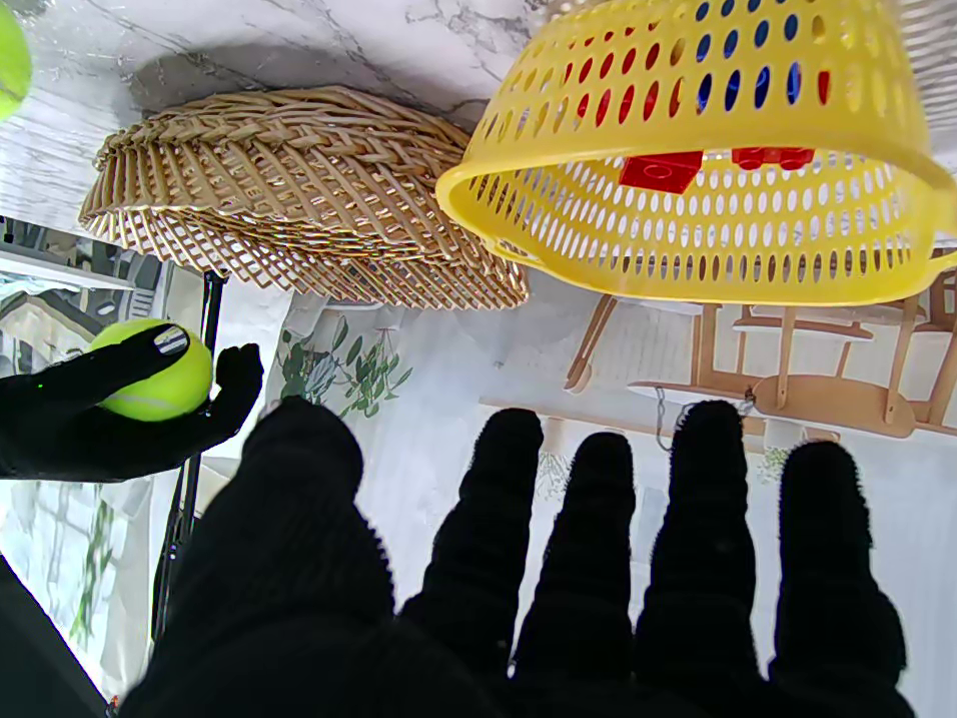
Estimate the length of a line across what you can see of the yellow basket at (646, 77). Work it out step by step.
Actual size ≈ 12.2 cm
Opposite edges: (466, 152), (927, 152)
Size in the image = 927 - 466 = 461 px
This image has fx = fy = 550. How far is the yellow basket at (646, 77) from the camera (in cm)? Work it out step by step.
Distance from the camera = focal length × actual size / size in the image = 550 × 12.2 / 461 = 14.6 cm
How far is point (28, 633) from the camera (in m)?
3.133
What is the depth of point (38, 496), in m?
2.127
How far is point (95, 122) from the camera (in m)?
0.354
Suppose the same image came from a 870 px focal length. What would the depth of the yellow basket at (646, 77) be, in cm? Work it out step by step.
Distance from the camera = focal length × actual size / size in the image = 870 × 12.2 / 461 = 23.0 cm
